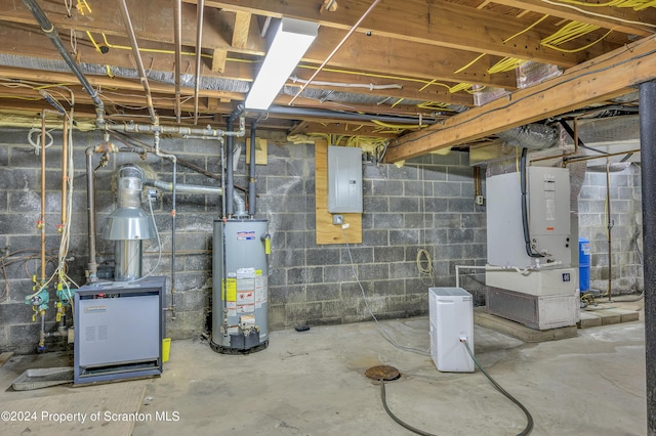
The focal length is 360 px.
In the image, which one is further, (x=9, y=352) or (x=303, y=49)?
(x=9, y=352)

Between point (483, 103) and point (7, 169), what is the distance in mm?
4204

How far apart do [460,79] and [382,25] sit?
0.90 m

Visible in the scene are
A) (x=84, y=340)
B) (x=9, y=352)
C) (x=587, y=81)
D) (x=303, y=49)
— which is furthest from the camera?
(x=9, y=352)

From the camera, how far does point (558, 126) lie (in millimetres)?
3527

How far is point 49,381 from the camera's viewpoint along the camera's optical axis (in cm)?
270

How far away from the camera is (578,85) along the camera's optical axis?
230 centimetres

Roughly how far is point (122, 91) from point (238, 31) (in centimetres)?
152

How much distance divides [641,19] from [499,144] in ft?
7.89

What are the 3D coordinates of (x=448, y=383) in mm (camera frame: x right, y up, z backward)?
(885, -1216, -2664)

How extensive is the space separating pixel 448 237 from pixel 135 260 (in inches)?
141

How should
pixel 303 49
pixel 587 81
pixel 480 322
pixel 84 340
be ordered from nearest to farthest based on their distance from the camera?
pixel 303 49
pixel 587 81
pixel 84 340
pixel 480 322

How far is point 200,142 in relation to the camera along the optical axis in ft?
12.3

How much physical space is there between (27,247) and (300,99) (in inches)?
111

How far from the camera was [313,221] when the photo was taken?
4.16 meters

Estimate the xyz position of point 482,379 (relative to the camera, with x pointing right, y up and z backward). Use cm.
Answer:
(116, -121, -273)

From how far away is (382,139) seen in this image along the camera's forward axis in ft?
14.1

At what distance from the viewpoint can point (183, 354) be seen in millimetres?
3260

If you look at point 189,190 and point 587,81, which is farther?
point 189,190

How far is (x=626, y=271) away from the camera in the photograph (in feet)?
18.8

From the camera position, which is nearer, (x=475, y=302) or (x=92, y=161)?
(x=92, y=161)

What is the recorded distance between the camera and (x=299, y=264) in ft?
13.4

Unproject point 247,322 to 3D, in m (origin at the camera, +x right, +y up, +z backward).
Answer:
(-0.72, -0.94, -3.26)
